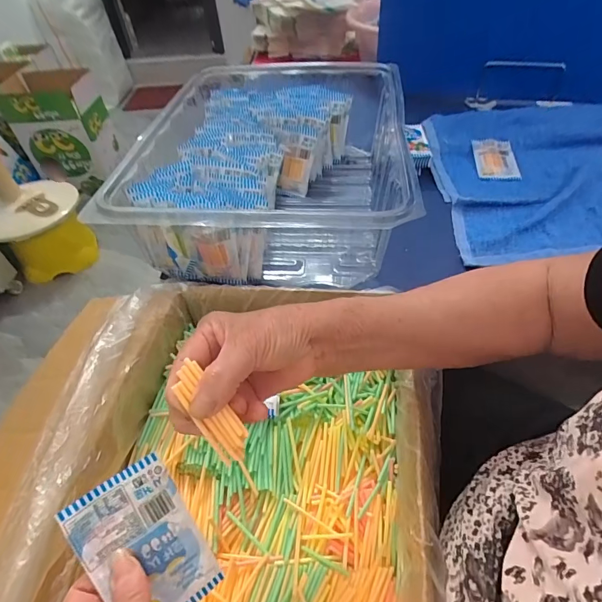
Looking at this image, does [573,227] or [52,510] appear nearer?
[52,510]

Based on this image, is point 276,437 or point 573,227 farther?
point 573,227

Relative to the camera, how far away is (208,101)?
71.1cm

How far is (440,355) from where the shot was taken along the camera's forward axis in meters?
0.326

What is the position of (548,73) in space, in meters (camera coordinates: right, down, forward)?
(0.492, -0.452, 0.800)

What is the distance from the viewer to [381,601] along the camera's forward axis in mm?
308

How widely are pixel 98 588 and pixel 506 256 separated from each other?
1.767 feet

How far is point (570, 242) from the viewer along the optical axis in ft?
1.764

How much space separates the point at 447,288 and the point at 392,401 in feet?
0.472

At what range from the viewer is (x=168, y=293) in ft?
1.528

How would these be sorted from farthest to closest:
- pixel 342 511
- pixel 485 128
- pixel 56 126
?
1. pixel 56 126
2. pixel 485 128
3. pixel 342 511

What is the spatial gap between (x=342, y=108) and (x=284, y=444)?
566mm

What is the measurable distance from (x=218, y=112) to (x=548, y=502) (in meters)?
0.682

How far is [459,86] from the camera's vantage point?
38.16 inches

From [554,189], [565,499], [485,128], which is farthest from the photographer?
[485,128]

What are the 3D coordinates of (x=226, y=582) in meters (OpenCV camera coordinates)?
(-0.063, 0.237, 0.340)

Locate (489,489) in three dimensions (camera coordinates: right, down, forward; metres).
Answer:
(0.141, 0.142, 0.302)

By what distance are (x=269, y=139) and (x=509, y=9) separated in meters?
0.426

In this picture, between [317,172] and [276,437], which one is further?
[317,172]

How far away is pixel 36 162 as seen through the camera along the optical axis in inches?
71.07

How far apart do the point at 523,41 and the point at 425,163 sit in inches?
12.18

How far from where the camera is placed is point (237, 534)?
1.230ft

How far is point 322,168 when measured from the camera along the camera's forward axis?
69.4 cm
